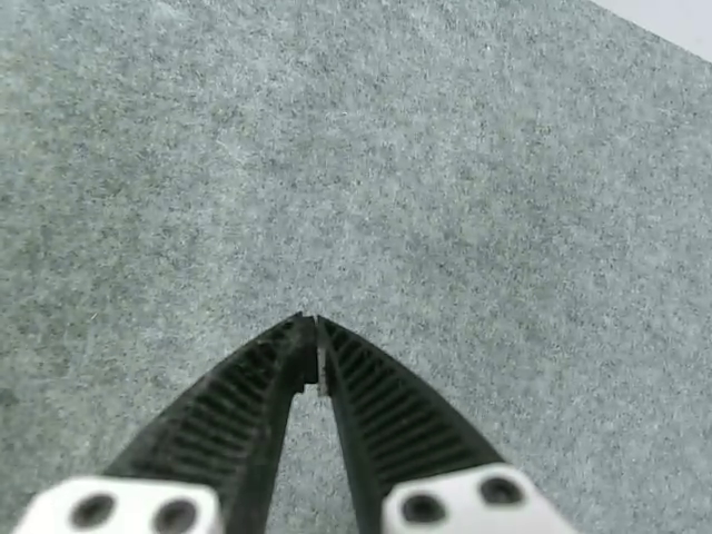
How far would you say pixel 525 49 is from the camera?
0.964ft

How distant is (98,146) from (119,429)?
132 mm

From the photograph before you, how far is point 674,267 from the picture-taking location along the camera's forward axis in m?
0.315

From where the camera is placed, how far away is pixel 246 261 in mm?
251

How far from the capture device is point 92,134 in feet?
0.780

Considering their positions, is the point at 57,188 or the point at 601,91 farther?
the point at 601,91

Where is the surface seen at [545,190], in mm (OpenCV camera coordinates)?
(114, -40, 294)

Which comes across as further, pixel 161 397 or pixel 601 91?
pixel 601 91

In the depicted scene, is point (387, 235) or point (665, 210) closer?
point (387, 235)

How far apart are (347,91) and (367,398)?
20.3cm

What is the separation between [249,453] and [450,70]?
25.0 centimetres

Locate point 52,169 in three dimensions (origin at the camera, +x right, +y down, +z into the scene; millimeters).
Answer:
(-136, -42, 233)

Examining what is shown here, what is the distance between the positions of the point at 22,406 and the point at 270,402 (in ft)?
0.595

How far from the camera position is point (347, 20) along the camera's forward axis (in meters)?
0.269

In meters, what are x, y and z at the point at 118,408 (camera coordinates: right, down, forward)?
(-0.106, 0.068, 0.234)

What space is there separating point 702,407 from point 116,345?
1.127ft

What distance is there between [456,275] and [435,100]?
9.7cm

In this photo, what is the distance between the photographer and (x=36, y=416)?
0.225 m

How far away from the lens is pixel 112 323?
0.773ft

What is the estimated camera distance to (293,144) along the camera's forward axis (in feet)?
0.851

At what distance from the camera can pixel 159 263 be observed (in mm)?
242
